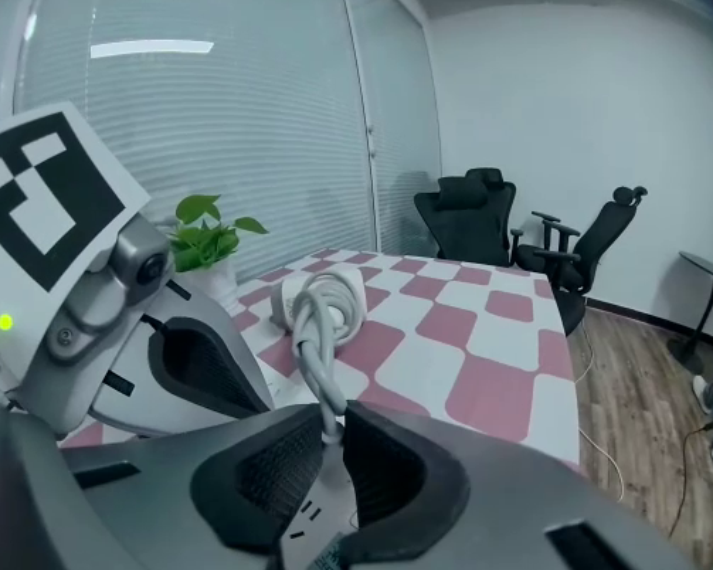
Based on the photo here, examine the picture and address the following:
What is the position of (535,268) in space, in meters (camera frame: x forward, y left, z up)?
(1.231, -1.203, 0.118)

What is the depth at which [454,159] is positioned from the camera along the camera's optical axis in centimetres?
171.8

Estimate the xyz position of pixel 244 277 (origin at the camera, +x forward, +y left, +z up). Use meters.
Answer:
(0.535, 0.301, 0.023)

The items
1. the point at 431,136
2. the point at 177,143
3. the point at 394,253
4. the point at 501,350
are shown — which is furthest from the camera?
the point at 431,136

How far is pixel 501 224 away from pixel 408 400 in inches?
76.05

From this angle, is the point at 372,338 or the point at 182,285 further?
the point at 372,338

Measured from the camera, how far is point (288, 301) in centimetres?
24.9

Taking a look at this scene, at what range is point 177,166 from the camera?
354mm

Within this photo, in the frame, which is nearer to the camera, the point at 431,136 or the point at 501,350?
the point at 501,350

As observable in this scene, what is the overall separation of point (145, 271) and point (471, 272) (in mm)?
471

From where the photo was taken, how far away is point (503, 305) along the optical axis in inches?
11.52

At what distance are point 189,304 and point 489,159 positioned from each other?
2.219 m

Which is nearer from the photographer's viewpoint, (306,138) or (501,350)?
(501,350)

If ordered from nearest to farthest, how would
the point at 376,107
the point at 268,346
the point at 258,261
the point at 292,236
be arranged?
1. the point at 268,346
2. the point at 258,261
3. the point at 292,236
4. the point at 376,107

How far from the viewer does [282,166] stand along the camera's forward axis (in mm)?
570

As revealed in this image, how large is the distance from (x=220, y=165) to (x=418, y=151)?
1260mm

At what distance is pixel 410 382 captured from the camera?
0.636ft

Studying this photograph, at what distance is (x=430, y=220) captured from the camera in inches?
41.40

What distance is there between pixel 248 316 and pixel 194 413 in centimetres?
28.4

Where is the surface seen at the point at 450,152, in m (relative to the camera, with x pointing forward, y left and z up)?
(1.706, -0.852, 1.192)

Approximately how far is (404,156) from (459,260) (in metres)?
0.657

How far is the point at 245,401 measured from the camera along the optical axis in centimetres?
11.2

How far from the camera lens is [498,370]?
0.621ft
